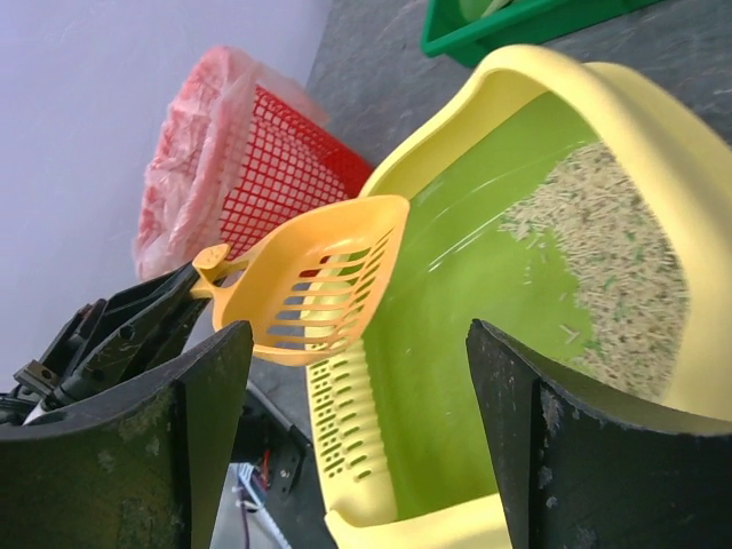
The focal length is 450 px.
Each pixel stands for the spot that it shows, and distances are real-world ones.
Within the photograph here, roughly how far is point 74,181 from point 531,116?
680mm

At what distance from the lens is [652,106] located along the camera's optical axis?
0.719ft

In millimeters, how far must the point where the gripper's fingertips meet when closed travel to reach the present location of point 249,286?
140

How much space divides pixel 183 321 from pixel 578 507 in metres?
0.27

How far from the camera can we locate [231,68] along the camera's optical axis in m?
0.42

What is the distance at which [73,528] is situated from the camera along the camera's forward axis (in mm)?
61

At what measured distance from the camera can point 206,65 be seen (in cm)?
49.9

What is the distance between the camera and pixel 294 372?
61.4cm

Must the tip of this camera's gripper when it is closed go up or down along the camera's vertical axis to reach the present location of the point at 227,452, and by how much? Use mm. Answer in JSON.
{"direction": "down", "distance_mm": 30}

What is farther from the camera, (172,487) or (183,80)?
(183,80)

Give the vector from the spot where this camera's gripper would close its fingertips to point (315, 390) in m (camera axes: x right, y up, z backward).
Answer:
(-0.043, -0.088, -0.261)

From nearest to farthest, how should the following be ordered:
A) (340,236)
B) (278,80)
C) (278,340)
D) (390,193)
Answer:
(278,340)
(340,236)
(390,193)
(278,80)

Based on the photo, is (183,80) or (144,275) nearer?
(144,275)

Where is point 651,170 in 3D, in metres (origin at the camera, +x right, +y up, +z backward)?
(0.115, 0.042, -0.178)

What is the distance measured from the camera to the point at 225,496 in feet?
2.21

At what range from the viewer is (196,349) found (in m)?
0.11

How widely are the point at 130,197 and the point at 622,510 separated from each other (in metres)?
0.81

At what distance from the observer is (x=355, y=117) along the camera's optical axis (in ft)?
2.12

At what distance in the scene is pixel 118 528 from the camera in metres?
0.07

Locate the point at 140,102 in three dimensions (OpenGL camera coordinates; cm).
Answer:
(-36.3, 28.0, -71.7)

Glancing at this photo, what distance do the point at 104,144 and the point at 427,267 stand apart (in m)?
0.57

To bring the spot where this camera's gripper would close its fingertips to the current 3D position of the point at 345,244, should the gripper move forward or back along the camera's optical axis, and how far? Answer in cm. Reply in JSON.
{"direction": "forward", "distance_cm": 12.6}

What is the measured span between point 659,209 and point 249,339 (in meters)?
0.16

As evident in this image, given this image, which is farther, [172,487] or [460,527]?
[460,527]

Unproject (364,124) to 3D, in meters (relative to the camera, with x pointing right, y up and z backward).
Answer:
(0.000, 0.211, -0.622)

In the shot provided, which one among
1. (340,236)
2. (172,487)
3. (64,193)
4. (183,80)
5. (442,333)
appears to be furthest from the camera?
(183,80)

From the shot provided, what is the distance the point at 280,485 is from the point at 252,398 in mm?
140
